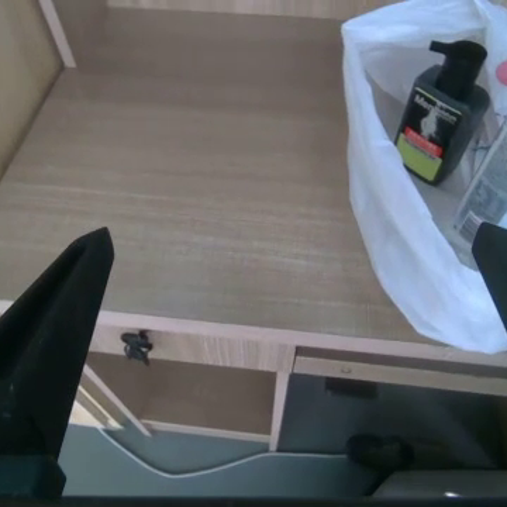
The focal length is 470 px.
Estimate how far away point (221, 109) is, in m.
0.550
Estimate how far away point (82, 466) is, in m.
1.016
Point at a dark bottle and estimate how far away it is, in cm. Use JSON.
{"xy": [447, 107], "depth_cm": 41.3}
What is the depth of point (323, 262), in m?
0.432
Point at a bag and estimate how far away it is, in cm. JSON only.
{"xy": [403, 209], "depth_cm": 34.2}
